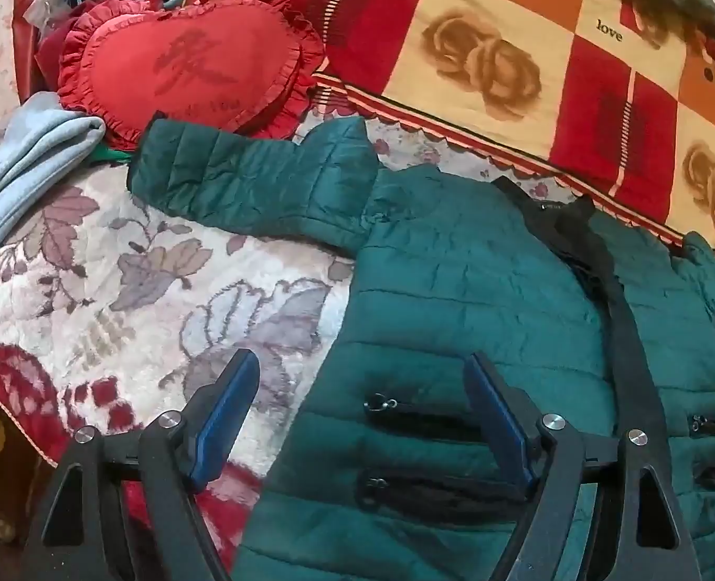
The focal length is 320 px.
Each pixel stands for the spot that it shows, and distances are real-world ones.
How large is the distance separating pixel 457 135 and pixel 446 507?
0.457 metres

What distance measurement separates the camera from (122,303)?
0.276m

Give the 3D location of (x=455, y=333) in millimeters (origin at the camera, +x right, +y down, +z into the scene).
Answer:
(66, 29, 212)

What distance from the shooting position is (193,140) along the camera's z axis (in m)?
0.358

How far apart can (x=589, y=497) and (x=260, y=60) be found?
0.614m

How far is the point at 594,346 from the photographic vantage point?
19.5 cm

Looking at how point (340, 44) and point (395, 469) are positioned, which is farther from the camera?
point (340, 44)

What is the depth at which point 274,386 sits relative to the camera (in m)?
0.206

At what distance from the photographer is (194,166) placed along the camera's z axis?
37.1cm

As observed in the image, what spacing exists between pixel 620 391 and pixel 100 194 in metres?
0.576

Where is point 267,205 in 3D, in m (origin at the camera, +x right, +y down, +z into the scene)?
(-0.094, -0.089, 0.323)

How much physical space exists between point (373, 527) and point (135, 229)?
417mm

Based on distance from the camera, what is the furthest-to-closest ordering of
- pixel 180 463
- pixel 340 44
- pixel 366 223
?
1. pixel 340 44
2. pixel 366 223
3. pixel 180 463

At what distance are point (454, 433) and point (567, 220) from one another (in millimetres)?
331

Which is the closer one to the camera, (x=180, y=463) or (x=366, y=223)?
(x=180, y=463)

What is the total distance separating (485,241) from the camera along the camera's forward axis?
0.285 meters

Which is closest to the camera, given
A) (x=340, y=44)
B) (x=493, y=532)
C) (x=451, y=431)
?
(x=493, y=532)

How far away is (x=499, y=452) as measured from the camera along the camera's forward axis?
8.1 cm

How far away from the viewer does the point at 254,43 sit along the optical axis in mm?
379

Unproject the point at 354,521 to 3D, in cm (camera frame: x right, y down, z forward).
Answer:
(-0.2, 12.1, 13.9)

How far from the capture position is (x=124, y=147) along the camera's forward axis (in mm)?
338

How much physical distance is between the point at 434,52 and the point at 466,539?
0.569 metres

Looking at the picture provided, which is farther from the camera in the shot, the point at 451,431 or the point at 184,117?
the point at 184,117
